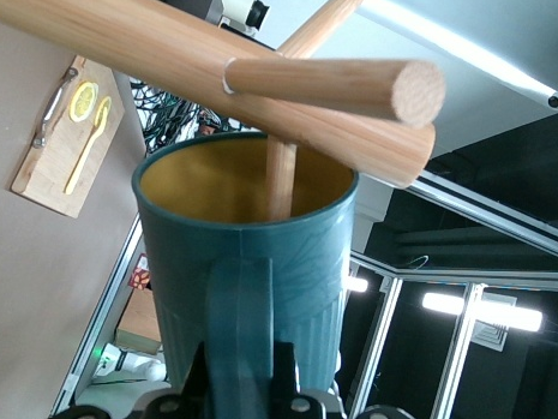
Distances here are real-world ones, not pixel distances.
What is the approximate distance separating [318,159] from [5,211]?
55.9 cm

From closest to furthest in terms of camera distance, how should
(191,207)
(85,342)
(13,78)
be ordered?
(191,207), (13,78), (85,342)

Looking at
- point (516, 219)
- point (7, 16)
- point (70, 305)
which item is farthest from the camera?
point (70, 305)

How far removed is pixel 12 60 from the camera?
463 mm

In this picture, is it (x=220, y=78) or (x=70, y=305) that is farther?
(x=70, y=305)

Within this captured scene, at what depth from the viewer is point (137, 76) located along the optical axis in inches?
5.47

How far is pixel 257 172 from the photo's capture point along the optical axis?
0.195m

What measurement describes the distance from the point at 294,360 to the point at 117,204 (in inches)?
52.56

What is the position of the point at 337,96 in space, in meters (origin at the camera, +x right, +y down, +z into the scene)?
(0.011, -0.021, 0.085)

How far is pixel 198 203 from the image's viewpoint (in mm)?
191

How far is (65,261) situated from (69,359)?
0.839 metres

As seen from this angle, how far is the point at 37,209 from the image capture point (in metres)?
0.720

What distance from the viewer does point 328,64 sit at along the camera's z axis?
3.51 inches

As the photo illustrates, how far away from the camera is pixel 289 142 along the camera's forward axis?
0.480 ft

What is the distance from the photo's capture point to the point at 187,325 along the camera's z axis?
15.4cm

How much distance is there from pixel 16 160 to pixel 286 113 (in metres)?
0.542

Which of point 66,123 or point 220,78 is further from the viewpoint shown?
point 66,123

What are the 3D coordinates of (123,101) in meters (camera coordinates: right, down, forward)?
(-0.315, -0.218, 0.927)

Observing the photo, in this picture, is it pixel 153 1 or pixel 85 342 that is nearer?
pixel 153 1

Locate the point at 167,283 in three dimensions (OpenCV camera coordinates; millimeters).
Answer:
(-36, 24, 151)

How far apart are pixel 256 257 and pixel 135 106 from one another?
3.425 feet

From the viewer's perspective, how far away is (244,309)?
11.9cm

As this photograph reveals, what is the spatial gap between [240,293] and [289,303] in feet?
0.075
